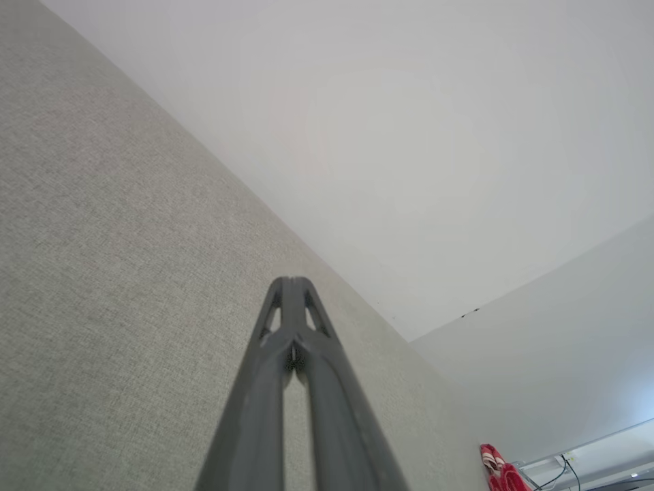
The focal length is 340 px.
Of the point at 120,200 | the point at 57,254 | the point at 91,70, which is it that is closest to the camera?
the point at 57,254

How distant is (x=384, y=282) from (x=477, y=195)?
27.4 cm

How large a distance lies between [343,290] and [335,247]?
0.255m

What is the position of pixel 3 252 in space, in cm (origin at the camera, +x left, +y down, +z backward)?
(16.8, 0.4, -15.3)

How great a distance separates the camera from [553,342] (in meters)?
0.942

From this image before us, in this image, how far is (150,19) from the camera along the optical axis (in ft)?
1.529

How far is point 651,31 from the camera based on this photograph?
50.9cm

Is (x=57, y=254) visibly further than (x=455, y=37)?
No

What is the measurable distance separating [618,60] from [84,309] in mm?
768

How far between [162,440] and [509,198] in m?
0.712

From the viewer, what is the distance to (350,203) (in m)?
0.678

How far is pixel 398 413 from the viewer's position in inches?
15.50

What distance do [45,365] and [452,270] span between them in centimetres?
77.1

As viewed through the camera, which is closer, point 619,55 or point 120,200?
point 120,200

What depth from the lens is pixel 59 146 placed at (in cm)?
21.8

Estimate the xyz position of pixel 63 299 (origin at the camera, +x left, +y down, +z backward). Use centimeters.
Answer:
(14.2, 3.0, -16.5)

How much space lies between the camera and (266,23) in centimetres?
48.8

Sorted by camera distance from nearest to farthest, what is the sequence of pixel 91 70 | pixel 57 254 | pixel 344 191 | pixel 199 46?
pixel 57 254, pixel 91 70, pixel 199 46, pixel 344 191

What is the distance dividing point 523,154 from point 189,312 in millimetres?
647

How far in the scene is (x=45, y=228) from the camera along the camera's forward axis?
0.581 ft

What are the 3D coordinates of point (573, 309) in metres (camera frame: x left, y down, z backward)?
(-0.603, 0.156, -0.875)

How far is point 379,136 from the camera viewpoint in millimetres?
600

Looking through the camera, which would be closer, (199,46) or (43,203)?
(43,203)
